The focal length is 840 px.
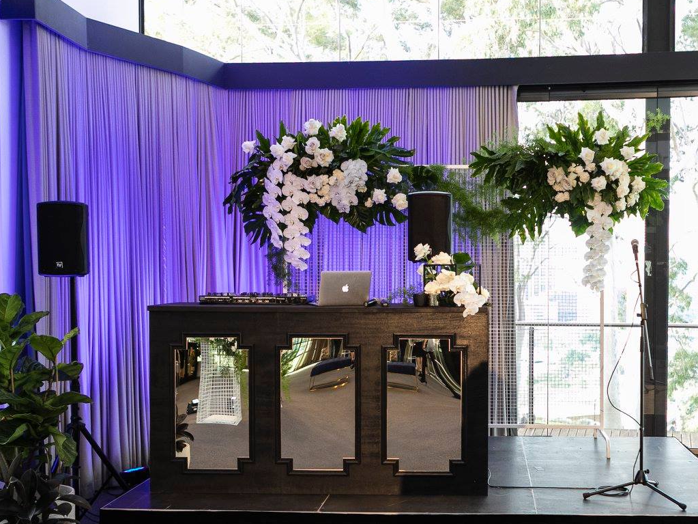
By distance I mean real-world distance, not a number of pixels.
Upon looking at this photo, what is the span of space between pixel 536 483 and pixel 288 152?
8.43ft

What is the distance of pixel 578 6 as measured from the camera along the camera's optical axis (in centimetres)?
689

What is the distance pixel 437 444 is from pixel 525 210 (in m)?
1.46

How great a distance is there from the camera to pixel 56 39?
5823mm

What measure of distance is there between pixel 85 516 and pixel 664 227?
473 cm

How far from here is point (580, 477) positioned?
491 cm

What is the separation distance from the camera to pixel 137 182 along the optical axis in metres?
6.50

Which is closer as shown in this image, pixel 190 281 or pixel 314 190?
pixel 314 190

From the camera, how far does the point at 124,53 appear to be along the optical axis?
6.37 m

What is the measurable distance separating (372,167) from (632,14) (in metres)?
2.86

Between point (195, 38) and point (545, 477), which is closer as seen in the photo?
point (545, 477)

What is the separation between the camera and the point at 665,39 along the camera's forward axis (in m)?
6.65

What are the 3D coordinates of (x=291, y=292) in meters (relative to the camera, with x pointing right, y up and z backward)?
(-0.45, -0.25, -6.78)

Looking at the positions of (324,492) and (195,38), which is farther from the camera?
(195,38)

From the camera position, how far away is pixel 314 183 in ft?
17.8

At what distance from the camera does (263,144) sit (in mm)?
5731

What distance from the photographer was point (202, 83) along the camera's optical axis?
283 inches

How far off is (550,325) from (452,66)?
2.30 metres

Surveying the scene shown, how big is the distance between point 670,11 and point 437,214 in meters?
3.37

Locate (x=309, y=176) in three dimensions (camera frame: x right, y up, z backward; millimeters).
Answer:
(-241, 545, -5486)

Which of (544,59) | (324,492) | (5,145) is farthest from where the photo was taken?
(544,59)

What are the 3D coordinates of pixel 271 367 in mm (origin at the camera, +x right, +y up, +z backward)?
(-421, -592, -4741)

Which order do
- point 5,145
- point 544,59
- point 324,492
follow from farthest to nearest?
point 544,59 > point 5,145 > point 324,492
